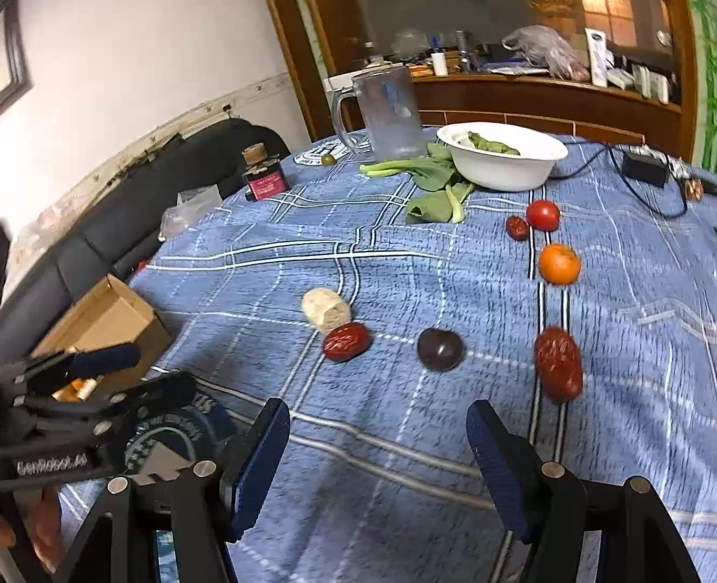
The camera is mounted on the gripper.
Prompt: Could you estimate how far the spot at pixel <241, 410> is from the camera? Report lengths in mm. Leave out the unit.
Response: 197

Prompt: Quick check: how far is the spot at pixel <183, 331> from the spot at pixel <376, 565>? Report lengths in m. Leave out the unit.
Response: 0.27

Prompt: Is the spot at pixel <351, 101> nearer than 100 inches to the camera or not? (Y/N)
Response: Y

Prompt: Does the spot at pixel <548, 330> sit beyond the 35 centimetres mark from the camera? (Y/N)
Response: N

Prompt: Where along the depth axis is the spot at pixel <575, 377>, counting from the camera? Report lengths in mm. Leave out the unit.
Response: 134

